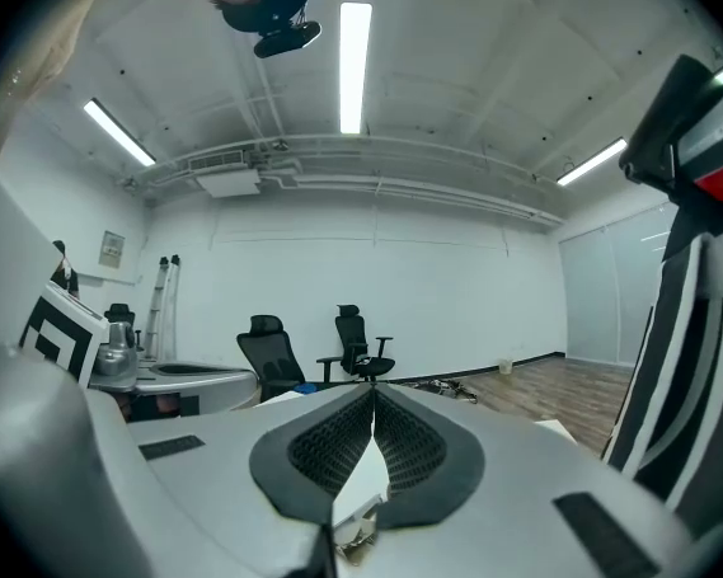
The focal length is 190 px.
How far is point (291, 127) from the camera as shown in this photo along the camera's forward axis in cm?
207.5

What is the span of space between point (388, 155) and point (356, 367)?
9.017 feet

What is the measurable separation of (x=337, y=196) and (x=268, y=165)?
41.43 inches

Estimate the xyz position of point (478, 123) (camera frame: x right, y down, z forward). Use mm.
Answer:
(1546, -2260, 1845)

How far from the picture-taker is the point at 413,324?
259.8cm

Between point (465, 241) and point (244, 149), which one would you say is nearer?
point (244, 149)

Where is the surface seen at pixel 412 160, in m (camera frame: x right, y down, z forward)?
(0.699, -1.828, 2.364)

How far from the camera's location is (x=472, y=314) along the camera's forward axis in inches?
104.74

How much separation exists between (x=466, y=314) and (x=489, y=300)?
501 millimetres

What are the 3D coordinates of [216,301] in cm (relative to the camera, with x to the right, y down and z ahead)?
(-210.5, 18.3, 245.0)

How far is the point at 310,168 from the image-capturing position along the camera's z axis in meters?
2.361

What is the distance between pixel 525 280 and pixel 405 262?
2318mm

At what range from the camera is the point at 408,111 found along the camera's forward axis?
77.16 inches

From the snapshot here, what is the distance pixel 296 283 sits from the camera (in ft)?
8.379

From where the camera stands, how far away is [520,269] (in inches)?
109.88

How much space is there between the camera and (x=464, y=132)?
2128 mm

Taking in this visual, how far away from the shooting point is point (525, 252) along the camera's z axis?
284.6 cm

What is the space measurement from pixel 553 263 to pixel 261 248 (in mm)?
5341

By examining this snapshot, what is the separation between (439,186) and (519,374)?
10.033 feet
